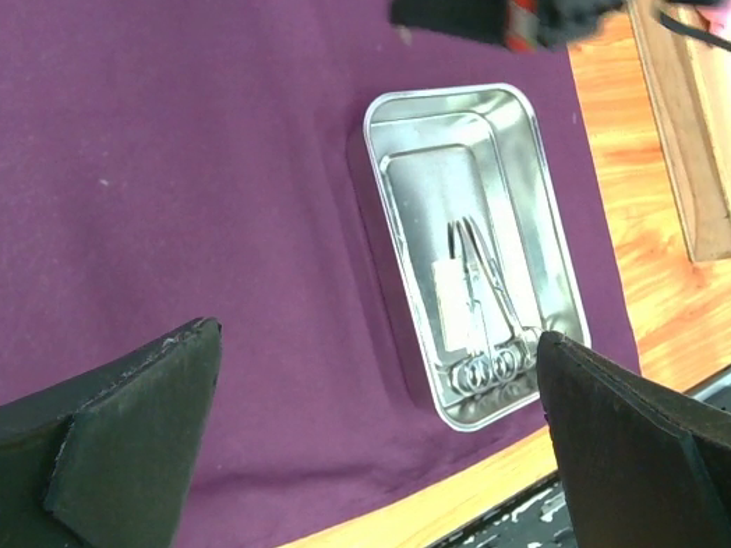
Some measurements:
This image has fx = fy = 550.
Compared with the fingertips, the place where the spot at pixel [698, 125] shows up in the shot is higher.
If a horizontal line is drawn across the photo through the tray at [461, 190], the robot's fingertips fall below it.
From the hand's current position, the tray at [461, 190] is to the right.
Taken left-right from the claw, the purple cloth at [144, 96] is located 148 mm to the left.
